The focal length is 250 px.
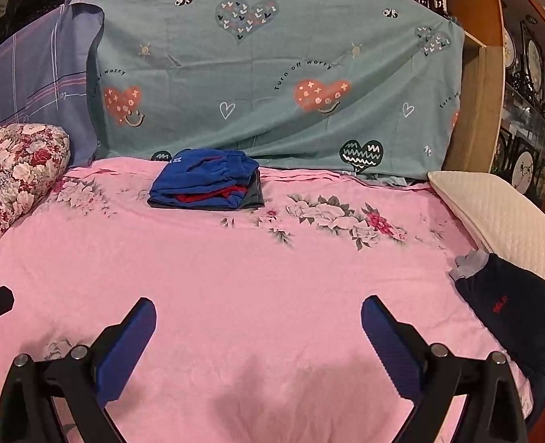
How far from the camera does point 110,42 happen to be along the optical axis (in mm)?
474

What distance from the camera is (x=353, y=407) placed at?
0.639 ft

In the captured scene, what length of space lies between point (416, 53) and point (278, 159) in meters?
0.586

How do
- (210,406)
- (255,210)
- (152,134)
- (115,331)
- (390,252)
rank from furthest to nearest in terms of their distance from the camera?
(152,134) > (255,210) > (390,252) > (210,406) > (115,331)

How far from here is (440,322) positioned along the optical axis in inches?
12.05

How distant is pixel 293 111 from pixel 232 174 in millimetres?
282

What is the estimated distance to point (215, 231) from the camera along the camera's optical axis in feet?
1.462

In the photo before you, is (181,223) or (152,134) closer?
(181,223)

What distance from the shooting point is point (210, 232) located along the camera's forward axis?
0.442 m

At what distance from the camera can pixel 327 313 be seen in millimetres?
313

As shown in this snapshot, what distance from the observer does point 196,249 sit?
0.400 metres

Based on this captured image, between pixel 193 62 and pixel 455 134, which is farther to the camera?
pixel 455 134

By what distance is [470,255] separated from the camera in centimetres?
42.9

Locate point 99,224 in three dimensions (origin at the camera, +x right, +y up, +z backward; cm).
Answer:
(-36.3, -0.4, -42.8)

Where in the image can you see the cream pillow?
(505, 223)

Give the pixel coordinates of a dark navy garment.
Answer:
[517, 308]

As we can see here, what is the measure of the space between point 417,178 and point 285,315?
0.688m

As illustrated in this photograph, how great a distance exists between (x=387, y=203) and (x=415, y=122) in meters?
0.316

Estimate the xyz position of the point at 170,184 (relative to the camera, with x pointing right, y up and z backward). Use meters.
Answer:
(-0.209, 0.078, -0.475)
